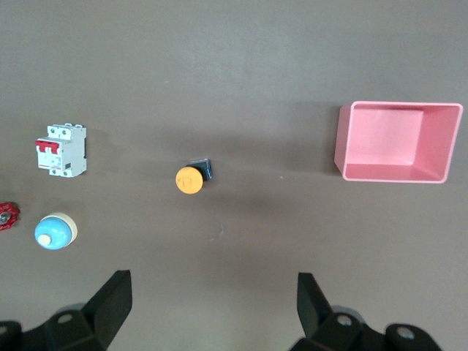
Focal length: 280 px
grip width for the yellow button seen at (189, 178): 4 centimetres
